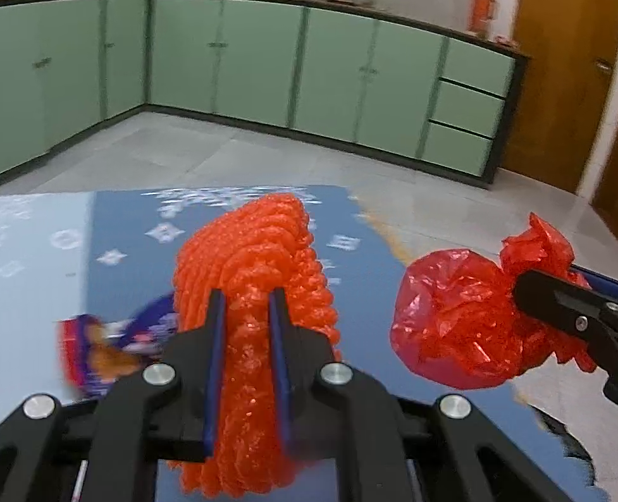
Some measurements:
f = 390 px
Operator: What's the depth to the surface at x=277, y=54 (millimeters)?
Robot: 1862 millimeters
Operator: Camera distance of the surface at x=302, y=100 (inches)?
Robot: 78 inches
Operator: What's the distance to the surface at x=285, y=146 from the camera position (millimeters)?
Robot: 2024 millimeters
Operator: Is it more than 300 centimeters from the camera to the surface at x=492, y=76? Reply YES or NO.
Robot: NO
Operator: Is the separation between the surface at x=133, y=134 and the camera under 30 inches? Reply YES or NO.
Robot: NO
